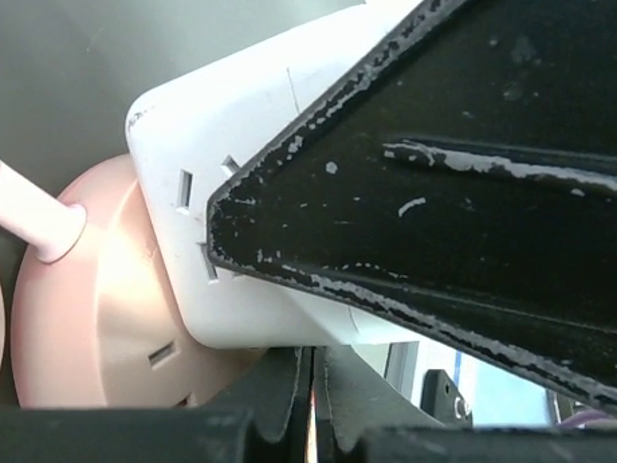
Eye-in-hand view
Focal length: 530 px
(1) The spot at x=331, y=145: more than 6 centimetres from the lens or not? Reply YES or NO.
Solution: YES
